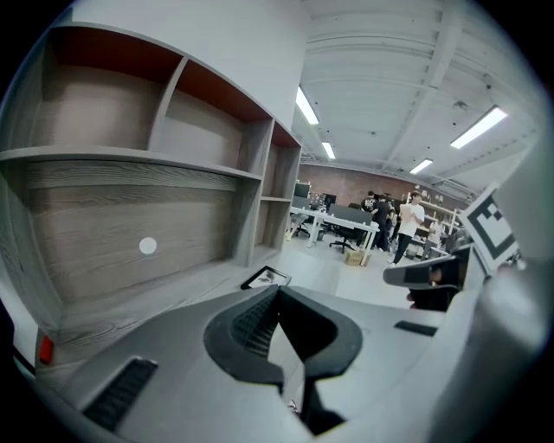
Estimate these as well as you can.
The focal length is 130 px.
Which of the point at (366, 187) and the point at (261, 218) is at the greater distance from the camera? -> the point at (366, 187)
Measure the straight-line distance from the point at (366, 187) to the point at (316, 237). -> 317.9 cm
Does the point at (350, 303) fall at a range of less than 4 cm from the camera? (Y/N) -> N
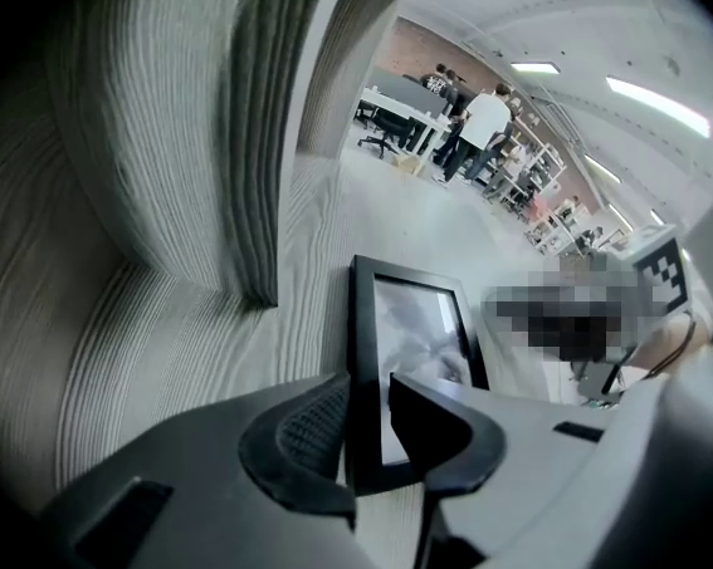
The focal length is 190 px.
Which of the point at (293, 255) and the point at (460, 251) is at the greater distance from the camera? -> the point at (460, 251)
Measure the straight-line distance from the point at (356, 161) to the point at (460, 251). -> 21.4 cm
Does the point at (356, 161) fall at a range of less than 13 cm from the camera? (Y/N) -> N
